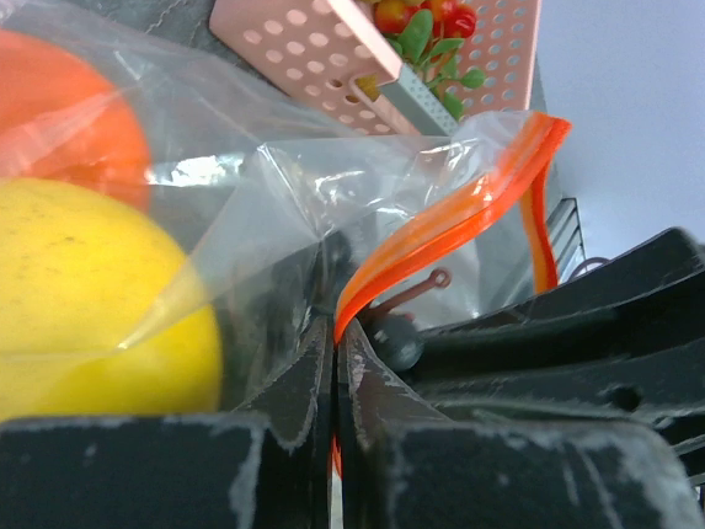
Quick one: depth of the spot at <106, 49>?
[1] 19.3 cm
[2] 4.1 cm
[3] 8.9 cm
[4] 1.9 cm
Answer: 1
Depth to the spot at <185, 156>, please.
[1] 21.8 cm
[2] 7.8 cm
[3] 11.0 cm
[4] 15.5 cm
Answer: 1
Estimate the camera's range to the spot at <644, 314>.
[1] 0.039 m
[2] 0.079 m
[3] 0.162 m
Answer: 3
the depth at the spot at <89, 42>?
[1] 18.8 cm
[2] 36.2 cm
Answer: 1
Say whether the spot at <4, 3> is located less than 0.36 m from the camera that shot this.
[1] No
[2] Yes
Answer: 2
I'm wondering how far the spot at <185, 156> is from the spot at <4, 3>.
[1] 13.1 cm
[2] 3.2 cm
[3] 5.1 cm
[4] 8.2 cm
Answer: 4
